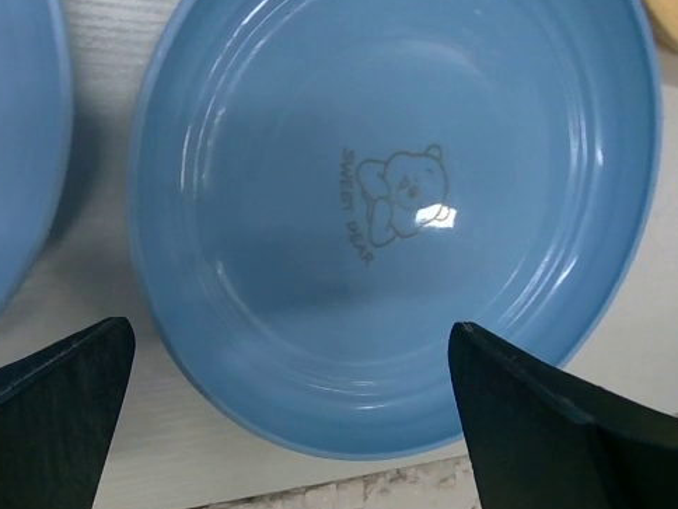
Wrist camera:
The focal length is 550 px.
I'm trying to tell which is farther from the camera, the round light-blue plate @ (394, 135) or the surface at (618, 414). Probably the round light-blue plate @ (394, 135).
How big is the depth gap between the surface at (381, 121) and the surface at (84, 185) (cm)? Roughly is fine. The surface at (381, 121) sits 3cm further back.
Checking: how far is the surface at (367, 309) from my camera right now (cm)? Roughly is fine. I'd say 22cm.
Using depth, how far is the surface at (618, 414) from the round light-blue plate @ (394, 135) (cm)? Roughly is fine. Straight line: 13cm.
